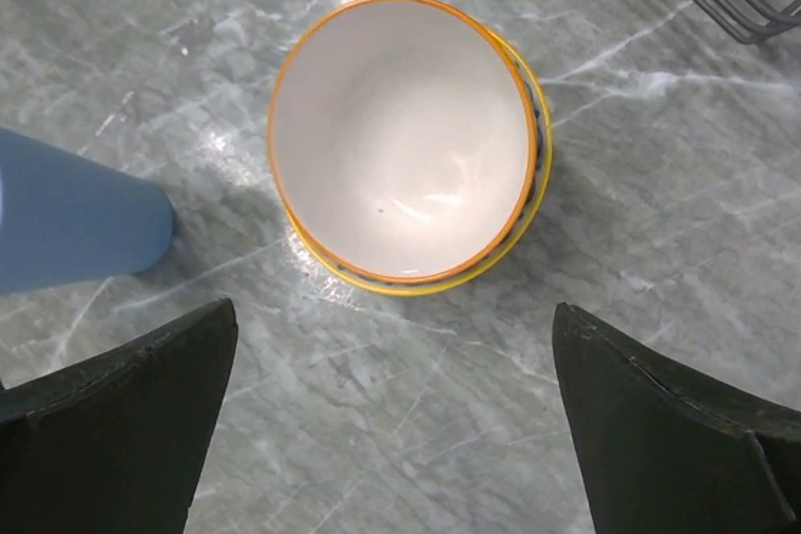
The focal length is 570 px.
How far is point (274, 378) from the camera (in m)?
0.337
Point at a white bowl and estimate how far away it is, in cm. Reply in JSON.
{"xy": [404, 125], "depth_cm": 26.2}
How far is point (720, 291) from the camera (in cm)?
28.0
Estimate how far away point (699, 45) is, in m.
0.285
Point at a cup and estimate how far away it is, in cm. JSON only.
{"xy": [37, 215], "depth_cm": 24.7}
